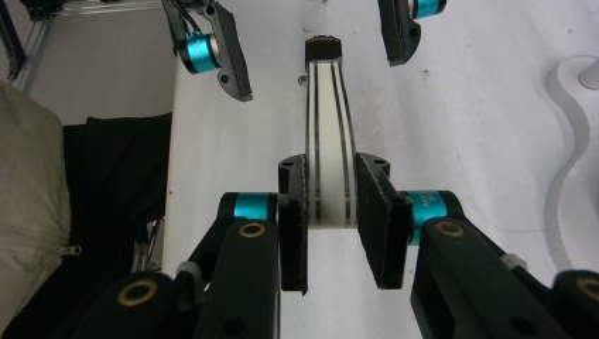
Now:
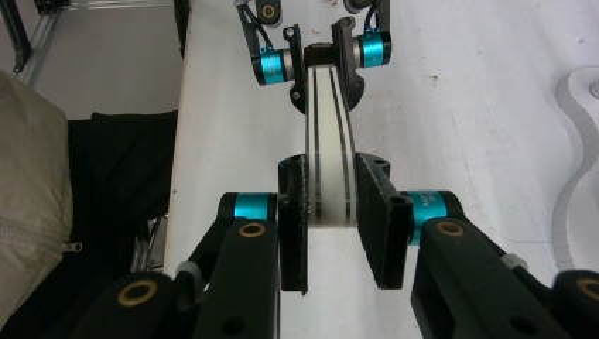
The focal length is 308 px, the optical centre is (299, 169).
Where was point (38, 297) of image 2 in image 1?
[38, 301]
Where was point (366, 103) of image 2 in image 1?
[359, 99]
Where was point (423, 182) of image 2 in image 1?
[416, 176]
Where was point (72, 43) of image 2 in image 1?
[66, 48]
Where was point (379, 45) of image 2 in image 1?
moved
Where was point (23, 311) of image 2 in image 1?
[23, 316]
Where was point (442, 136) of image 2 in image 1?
[435, 129]
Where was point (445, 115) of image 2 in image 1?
[437, 108]
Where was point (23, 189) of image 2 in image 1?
[19, 195]
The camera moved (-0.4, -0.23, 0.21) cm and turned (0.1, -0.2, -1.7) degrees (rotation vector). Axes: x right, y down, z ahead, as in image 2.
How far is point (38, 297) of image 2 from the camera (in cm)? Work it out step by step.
In image 1: (38, 301)
Lens distortion: small
Without the rotation = (38, 301) rotated by (-0.1, 0.2, 1.7) degrees = (36, 293)
Parallax in y = 293 - 297 = -4 px, too small to triangulate
Depth by eye: about 32.0 cm
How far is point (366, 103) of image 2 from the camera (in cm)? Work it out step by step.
In image 1: (359, 99)
Lens distortion: small
Without the rotation = (359, 99) rotated by (-0.1, 0.2, 1.7) degrees = (362, 101)
Parallax in x = 362 - 366 = -4 px, too small to triangulate
Depth by eye: about 29.6 cm
